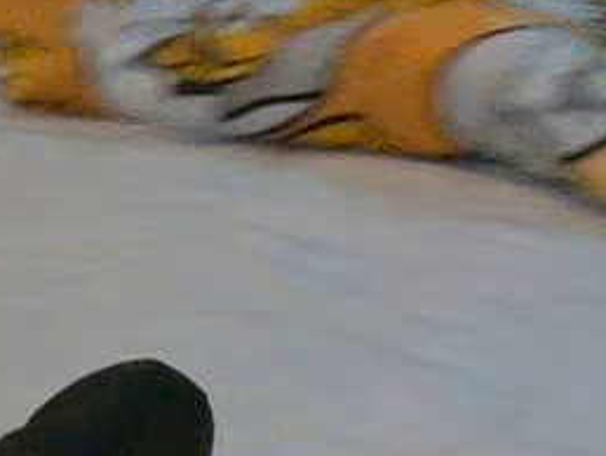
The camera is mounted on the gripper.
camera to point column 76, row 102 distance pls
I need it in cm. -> It's 68.7 cm away.
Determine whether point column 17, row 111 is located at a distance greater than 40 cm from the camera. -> Yes.
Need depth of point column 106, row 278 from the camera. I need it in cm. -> About 50.3 cm from the camera.
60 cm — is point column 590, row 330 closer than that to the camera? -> Yes.
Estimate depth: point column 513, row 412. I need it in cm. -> It's roughly 38.2 cm from the lens.
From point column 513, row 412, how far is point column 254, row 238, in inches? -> It comes to 7.7 in.
